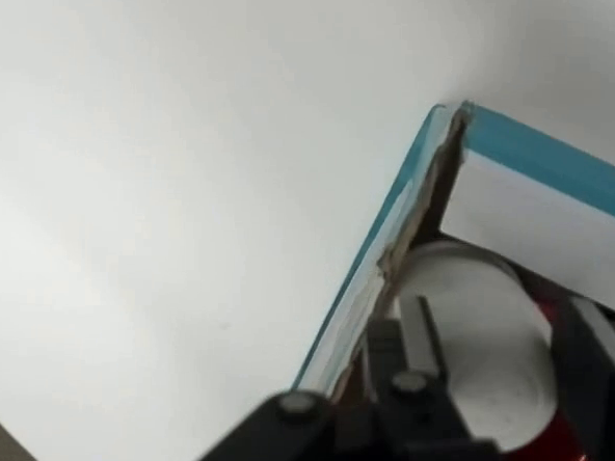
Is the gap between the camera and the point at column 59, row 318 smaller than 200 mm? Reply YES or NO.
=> NO.
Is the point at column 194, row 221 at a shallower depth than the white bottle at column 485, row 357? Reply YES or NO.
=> NO.
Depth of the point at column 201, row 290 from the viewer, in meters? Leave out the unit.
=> 0.378
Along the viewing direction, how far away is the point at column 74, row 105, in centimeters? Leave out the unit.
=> 36.5
